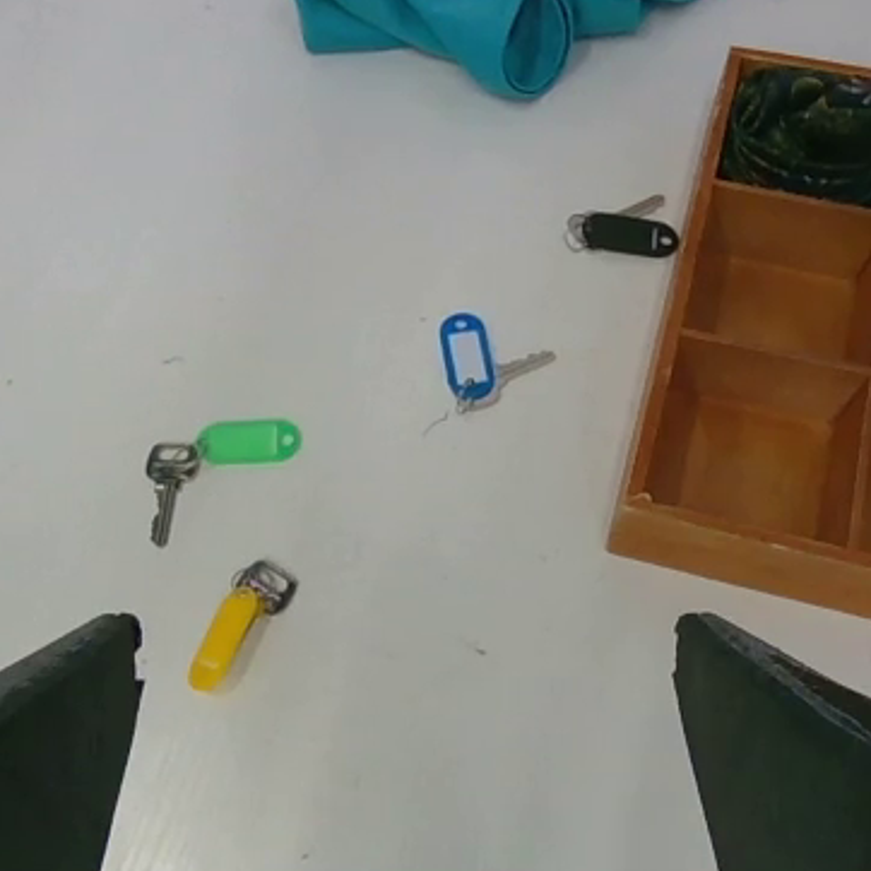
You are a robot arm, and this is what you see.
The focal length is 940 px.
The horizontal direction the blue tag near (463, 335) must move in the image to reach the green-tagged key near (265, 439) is left.
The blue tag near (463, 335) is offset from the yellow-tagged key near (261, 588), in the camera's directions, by 9.0 cm to the right, 11.9 cm up and 4.6 cm forward.
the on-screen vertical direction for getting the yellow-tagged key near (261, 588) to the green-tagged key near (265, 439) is up
